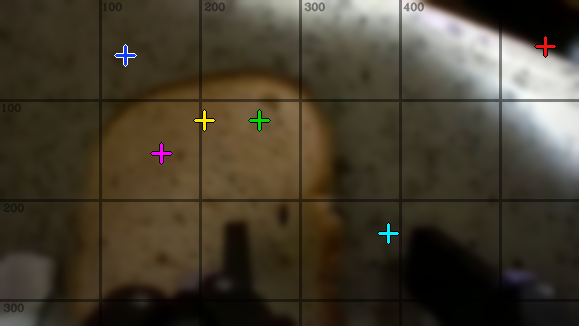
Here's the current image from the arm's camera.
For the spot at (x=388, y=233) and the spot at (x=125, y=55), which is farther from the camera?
the spot at (x=125, y=55)
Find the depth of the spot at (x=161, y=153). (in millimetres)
172 mm
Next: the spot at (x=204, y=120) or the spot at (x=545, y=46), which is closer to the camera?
the spot at (x=204, y=120)
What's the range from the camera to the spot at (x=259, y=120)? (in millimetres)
164 mm
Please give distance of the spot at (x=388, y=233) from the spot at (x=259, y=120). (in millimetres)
53 mm
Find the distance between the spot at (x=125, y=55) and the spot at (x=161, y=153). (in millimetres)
47 mm
